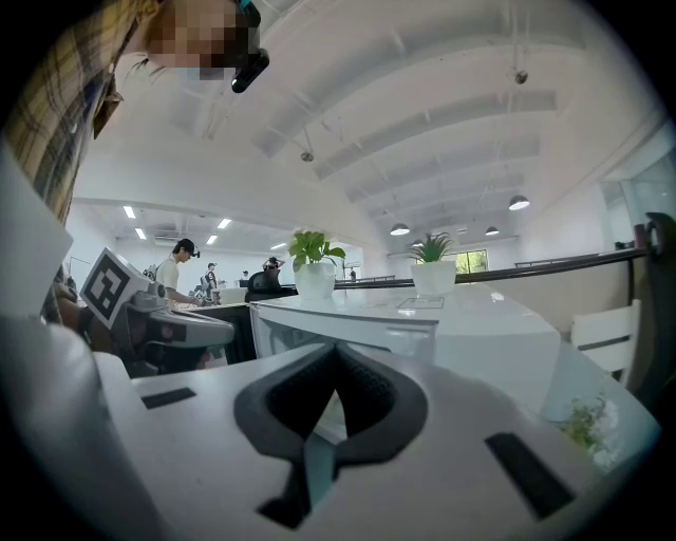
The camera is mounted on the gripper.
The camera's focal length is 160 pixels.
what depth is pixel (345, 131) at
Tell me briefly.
The camera is 2.47 m from pixel (345, 131).
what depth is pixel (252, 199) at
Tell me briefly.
The camera is 2.77 m from pixel (252, 199).
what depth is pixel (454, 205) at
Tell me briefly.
The camera is 3.81 m from pixel (454, 205).
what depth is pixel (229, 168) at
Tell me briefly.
The camera is 2.30 m from pixel (229, 168).
